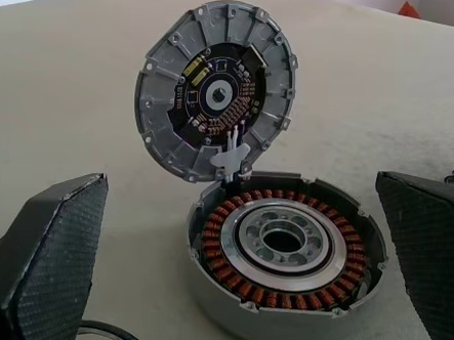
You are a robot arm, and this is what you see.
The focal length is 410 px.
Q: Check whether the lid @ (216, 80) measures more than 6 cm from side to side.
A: Yes.
